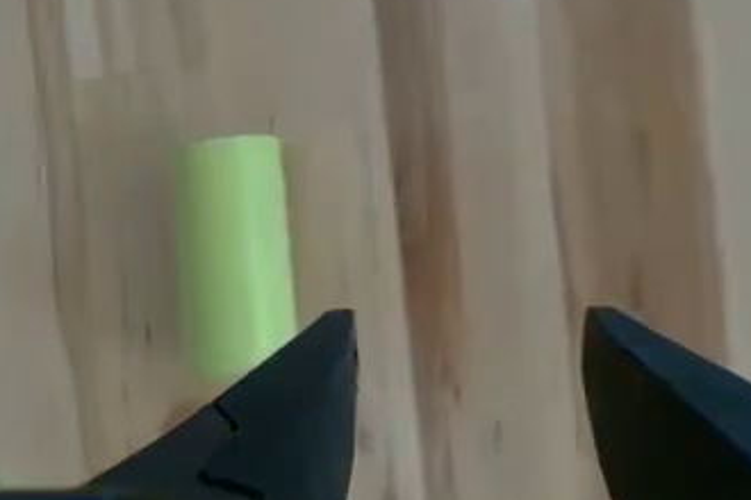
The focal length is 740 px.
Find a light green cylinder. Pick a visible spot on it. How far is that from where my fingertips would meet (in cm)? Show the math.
Where the fingertips would meet: at (480, 337), depth ≈ 10.9 cm
Light green cylinder: at (235, 253), depth ≈ 18.3 cm
Forward = object depth - fingertip depth = 18.3 - 10.9 = 7.4 cm
Right of the fingertips ≈ -5.3 cm
Down from the fingertips ≈ -0.8 cm
Straight-line distance = √(forward² + right² + down²) = √(7.4² + (-5.3)² + (-0.8)²) = 9.1 cm
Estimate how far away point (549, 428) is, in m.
0.206
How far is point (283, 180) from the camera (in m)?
0.208
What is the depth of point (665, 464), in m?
0.079
